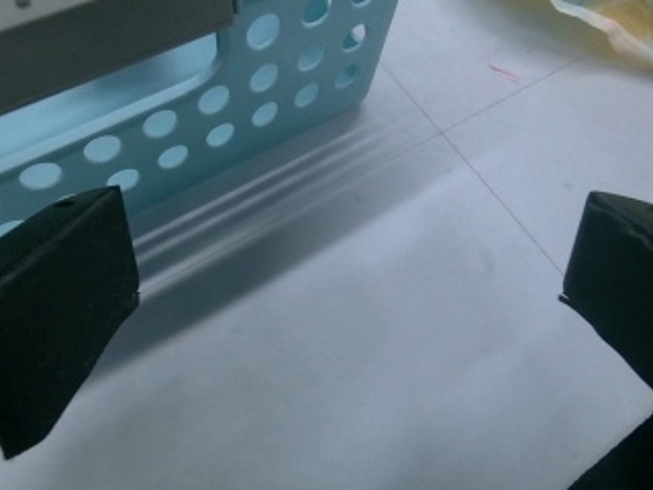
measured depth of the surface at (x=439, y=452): 12.0 centimeters
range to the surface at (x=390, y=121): 16.3 centimeters
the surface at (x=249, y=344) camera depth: 12.8 centimeters
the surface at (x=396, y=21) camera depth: 18.4 centimeters
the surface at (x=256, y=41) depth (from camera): 10.6 centimeters
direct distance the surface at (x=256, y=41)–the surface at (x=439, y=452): 11.6 centimeters
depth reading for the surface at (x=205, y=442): 11.6 centimeters
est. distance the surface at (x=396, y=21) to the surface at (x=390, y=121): 5.2 centimeters
